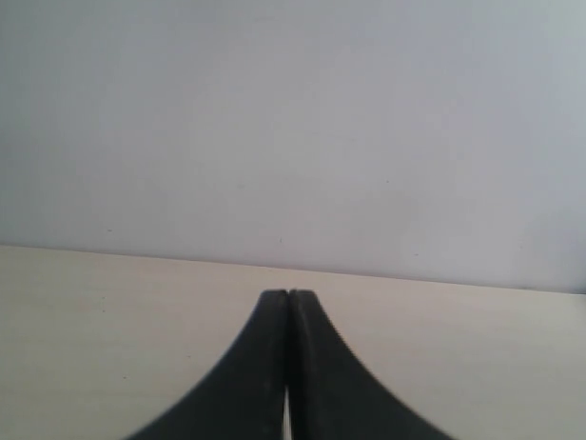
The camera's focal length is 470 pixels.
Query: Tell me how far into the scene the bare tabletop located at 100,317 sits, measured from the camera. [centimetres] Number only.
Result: 52.1
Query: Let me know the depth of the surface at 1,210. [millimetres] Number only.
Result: 618
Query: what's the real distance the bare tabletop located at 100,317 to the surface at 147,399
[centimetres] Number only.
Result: 13.8
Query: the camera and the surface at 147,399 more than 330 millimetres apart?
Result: Yes.
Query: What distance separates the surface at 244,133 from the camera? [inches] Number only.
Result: 25.4
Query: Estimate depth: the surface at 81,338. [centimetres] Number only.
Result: 48.2
